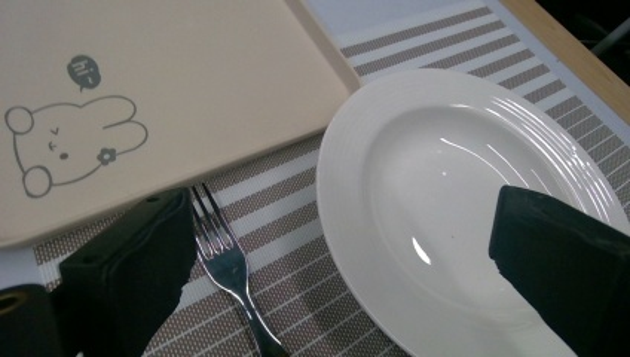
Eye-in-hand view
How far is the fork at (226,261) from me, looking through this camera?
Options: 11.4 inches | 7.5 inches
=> 7.5 inches
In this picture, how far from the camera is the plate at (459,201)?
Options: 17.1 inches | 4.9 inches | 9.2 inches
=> 9.2 inches
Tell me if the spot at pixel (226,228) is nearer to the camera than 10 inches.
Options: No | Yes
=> Yes
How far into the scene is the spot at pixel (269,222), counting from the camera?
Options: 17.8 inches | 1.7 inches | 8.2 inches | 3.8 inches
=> 8.2 inches
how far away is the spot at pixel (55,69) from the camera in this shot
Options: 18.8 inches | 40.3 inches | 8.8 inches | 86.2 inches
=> 8.8 inches
